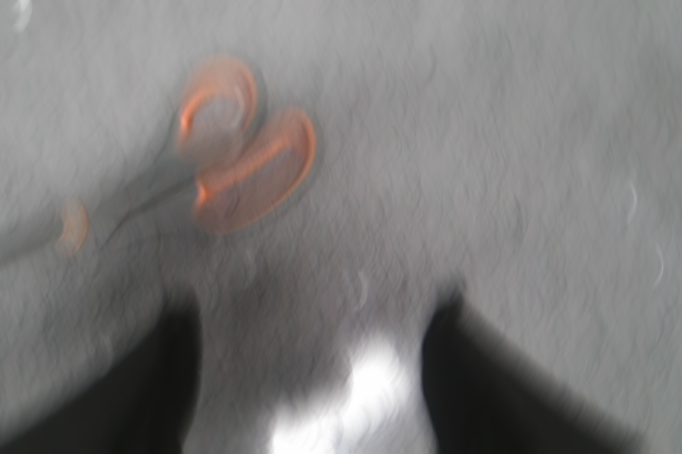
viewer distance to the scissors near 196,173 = 278 mm
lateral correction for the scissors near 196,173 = left
